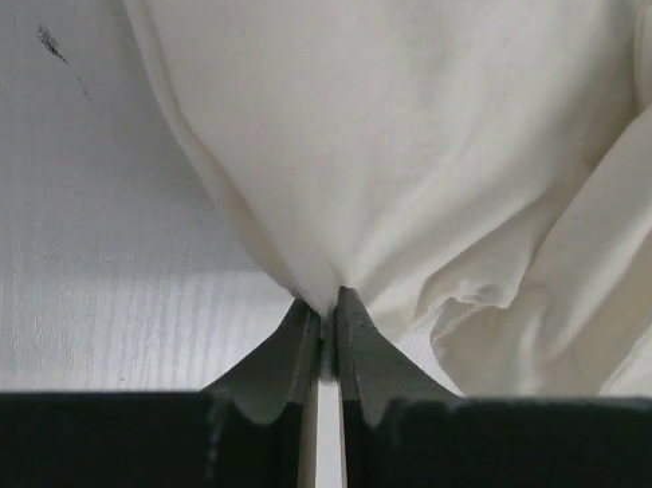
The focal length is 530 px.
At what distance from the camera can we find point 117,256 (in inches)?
5.46

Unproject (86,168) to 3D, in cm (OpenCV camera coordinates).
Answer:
(-5.7, -1.8, 12.5)

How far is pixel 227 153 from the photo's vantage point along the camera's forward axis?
132 mm

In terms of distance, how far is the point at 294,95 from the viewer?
5.19 inches

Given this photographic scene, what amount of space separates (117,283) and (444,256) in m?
0.10

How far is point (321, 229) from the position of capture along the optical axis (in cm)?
14.8

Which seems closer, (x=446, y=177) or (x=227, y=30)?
(x=227, y=30)

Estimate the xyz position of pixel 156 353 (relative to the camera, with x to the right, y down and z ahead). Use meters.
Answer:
(-0.051, 0.033, 0.159)

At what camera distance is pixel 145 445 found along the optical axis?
32 millimetres

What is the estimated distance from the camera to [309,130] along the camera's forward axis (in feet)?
0.45

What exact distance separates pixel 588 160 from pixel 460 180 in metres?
0.05

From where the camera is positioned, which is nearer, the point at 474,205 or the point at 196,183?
the point at 196,183

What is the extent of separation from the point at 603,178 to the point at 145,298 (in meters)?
0.14

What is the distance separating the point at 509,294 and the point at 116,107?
131 millimetres

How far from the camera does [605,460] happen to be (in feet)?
0.10

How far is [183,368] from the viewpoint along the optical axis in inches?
6.51

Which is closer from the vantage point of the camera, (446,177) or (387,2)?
(387,2)
